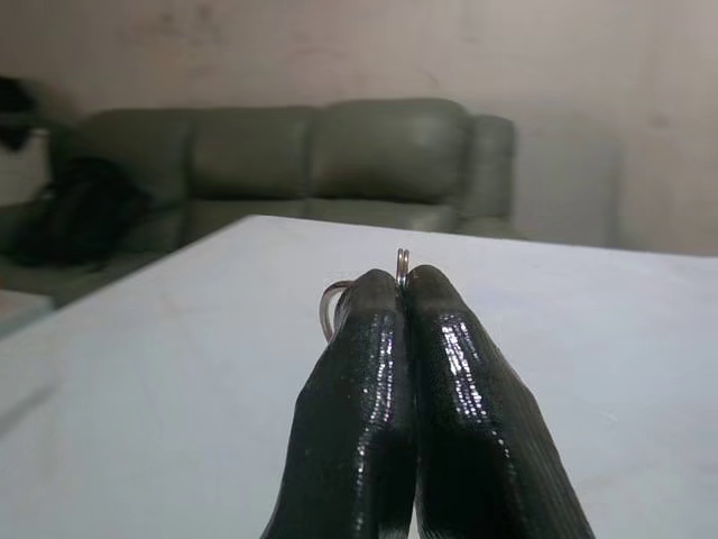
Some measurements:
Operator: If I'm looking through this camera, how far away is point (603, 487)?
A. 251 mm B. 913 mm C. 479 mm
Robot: A. 251 mm
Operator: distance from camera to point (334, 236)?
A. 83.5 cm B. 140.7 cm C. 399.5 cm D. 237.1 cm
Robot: A. 83.5 cm
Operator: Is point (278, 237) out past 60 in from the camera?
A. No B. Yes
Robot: A. No
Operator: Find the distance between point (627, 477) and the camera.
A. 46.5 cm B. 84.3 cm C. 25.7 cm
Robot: C. 25.7 cm
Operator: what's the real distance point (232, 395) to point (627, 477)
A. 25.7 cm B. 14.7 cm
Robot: A. 25.7 cm
